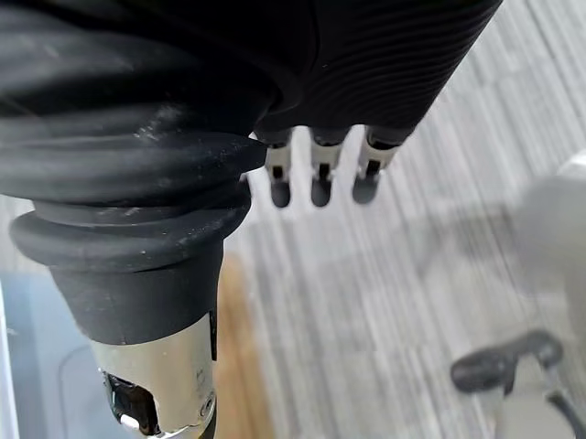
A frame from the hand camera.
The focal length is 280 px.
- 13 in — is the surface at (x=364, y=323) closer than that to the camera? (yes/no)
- no
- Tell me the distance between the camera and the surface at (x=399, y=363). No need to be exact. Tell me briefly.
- Depth: 23 in.
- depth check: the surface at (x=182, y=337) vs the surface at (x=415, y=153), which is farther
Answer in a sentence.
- The surface at (x=415, y=153), it's more distant.
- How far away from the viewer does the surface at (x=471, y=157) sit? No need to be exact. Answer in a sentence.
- It's roughly 21 in from the lens.
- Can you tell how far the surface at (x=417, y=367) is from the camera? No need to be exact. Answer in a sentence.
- It's 22 in away.
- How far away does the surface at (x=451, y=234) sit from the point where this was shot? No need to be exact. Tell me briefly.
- Depth: 21 in.
